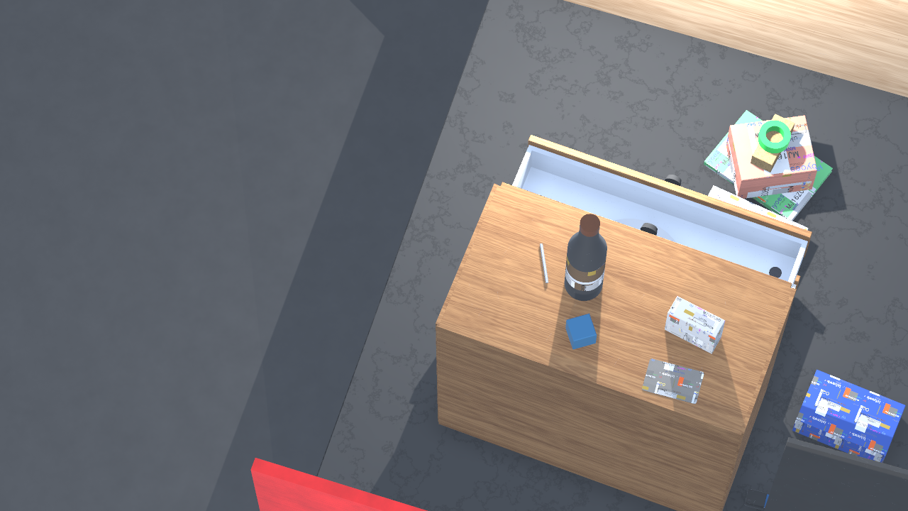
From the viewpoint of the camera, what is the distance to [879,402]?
4520 mm

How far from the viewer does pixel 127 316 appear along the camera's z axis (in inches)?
211.81

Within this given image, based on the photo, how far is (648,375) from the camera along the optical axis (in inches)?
162.27

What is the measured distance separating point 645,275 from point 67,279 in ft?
5.357

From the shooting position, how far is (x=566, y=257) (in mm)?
4201

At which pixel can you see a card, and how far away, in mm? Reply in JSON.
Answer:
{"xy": [672, 381], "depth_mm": 4117}

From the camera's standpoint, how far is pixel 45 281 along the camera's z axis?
5.410 meters

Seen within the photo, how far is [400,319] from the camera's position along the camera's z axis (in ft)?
15.235

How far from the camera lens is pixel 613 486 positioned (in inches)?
177.79

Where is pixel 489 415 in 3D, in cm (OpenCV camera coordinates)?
(5.8, 26.5, 443.3)

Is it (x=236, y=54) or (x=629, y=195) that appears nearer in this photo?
(x=629, y=195)

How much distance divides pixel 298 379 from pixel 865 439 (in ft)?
4.271

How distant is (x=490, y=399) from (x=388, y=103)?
134.1 cm

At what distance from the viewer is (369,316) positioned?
5378mm

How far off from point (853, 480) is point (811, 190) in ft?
2.506

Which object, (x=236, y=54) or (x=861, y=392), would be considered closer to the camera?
(x=861, y=392)

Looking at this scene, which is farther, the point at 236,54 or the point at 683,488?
the point at 236,54

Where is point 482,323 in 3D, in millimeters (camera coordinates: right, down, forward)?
(43, 106, 4157)
